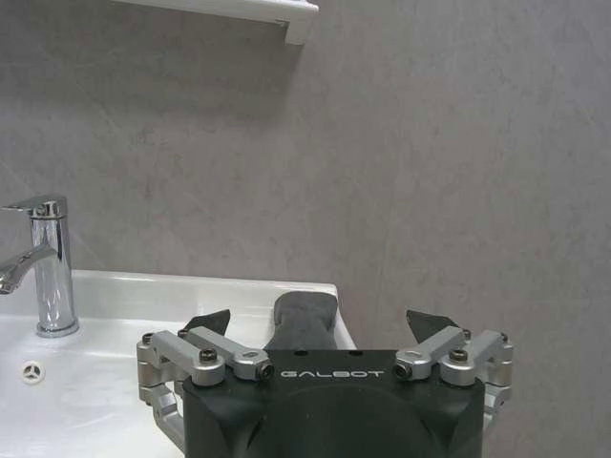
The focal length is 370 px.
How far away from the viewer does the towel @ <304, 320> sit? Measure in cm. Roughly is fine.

About 48 cm.

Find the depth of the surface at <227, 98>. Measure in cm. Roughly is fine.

About 54 cm.

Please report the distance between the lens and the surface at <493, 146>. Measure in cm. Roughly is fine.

About 59 cm.

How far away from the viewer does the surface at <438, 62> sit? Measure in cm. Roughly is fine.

About 55 cm.

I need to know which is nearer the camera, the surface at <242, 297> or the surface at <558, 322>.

The surface at <242, 297>.

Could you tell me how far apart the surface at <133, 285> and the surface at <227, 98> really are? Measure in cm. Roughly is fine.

About 31 cm.

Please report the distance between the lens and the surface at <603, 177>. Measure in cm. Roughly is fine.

About 61 cm.

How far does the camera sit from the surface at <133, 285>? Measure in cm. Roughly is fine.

About 55 cm.

